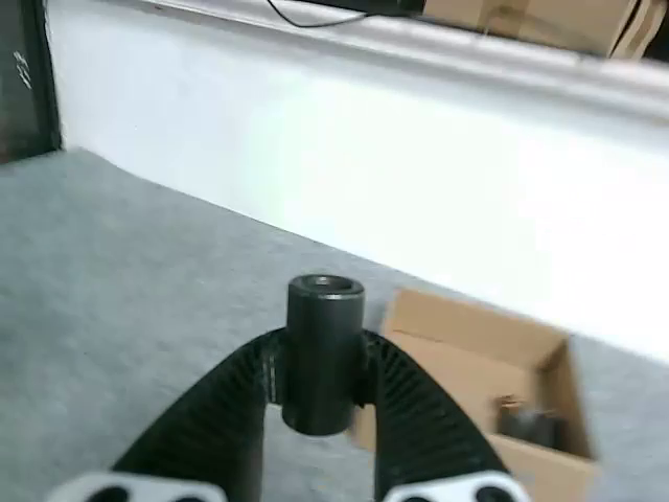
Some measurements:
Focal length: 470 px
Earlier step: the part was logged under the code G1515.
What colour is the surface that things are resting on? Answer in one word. Grey
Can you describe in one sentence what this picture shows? A gripper with two black fingers holds a dark hollow cylinder above a grey surface, with an open cardboard box and a white wall behind it.
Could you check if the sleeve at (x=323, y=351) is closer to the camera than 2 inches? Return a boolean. False
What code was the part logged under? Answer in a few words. Code G1515
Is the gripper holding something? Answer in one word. Yes
